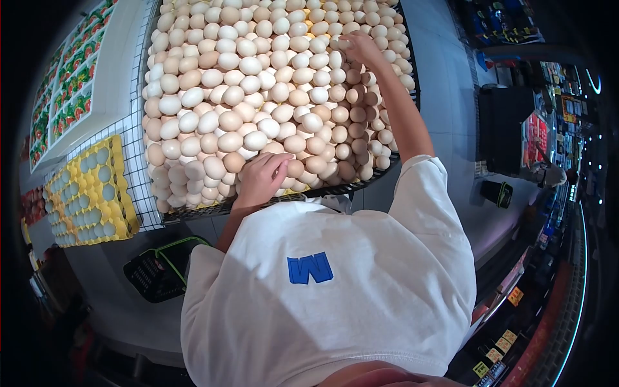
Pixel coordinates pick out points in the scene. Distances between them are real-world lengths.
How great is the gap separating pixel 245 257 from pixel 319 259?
3.76 inches

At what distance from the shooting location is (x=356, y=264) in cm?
22.7

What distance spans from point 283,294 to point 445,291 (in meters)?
0.173

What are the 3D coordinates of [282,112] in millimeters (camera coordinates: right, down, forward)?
(-84, -198, 420)

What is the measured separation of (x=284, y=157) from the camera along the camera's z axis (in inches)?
13.78

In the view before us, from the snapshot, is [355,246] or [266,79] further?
[266,79]

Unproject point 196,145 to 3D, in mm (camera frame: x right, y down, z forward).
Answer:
(-246, -104, 332)

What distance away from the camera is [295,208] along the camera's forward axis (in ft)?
1.184

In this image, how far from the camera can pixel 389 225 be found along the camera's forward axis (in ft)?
0.832

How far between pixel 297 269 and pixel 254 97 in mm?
364

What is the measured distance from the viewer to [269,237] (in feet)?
0.900

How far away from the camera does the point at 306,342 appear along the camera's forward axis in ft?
0.494

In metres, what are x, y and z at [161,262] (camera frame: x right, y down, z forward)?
(-1.043, 0.427, 0.947)

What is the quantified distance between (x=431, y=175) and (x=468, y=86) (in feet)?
7.821

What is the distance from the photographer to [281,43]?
367 mm

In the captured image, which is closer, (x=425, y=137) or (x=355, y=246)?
(x=355, y=246)

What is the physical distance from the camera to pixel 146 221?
41.3cm

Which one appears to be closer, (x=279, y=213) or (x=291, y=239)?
(x=291, y=239)

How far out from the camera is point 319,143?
0.428m

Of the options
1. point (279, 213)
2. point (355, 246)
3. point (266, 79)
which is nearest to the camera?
point (355, 246)

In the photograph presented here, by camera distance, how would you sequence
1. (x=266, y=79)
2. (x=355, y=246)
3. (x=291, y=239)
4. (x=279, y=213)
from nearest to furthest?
(x=355, y=246), (x=291, y=239), (x=279, y=213), (x=266, y=79)

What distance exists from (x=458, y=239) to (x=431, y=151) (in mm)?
180

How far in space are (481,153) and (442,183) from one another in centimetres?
266.4
